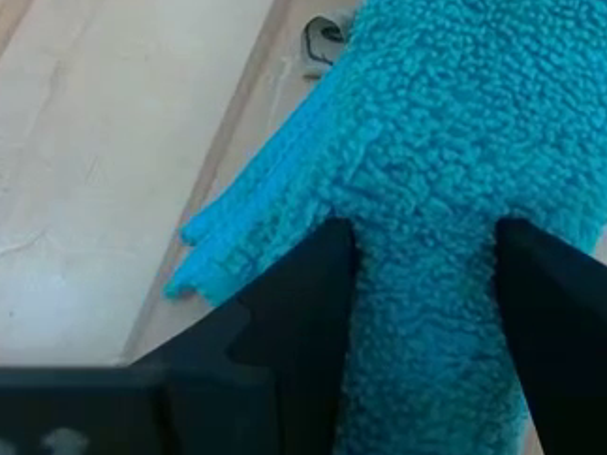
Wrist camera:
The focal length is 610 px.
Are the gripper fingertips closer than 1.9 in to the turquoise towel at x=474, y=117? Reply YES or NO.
YES
